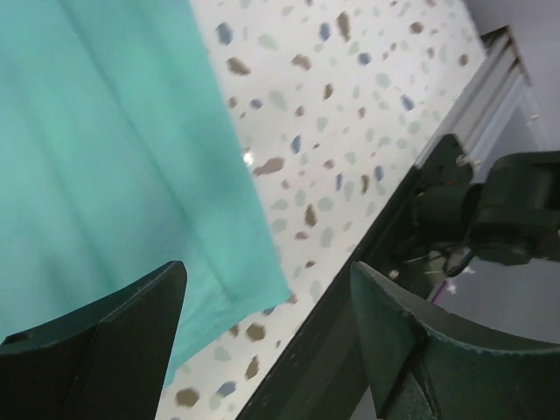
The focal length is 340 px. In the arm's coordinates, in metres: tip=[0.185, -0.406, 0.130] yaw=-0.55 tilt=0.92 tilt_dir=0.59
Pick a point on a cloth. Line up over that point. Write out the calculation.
Cloth: pixel (125, 177)
Spot straight below the gripper: (193, 239)
Gap right in the picture ~ -0.046 m
Gap up in the picture ~ 0.046 m
Picture right, in the arm's axes = (cos(yaw), sin(yaw)) = (cos(-0.55), sin(-0.55)) = (0.853, -0.523)
Picture up, in the arm's axes = (-sin(yaw), cos(yaw)) = (0.523, 0.853)
Move = gap right * picture right + gap up * picture up = -0.046 * (0.853, -0.523) + 0.046 * (0.523, 0.853) = (-0.015, 0.063) m
Goal = tip + move = (0.185, -0.406) + (-0.015, 0.063) = (0.170, -0.343) m
Distance to move = sqrt((-0.015)**2 + 0.063**2) = 0.065 m
Lined up before the move (within 0.02 m)? 0.065 >= 0.02, so no
